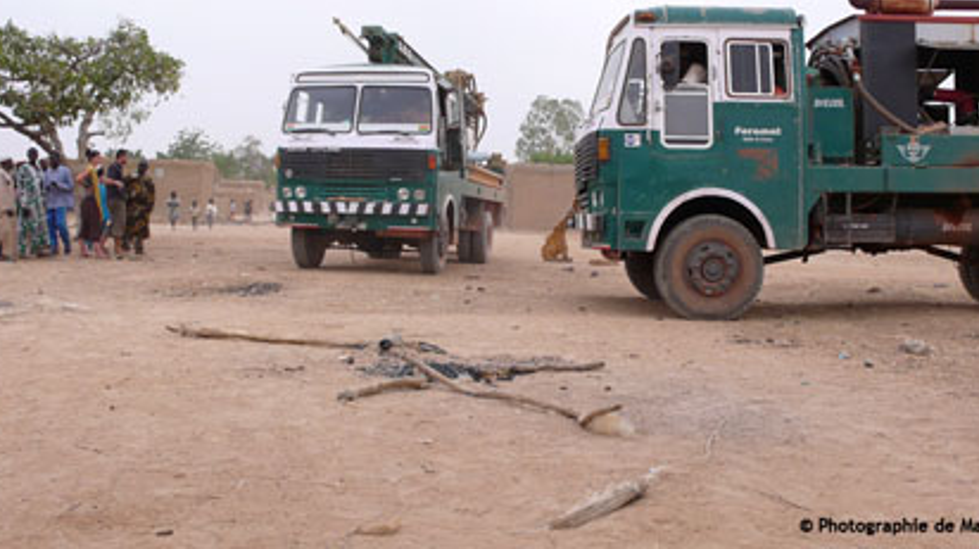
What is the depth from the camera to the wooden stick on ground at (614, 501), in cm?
263.9
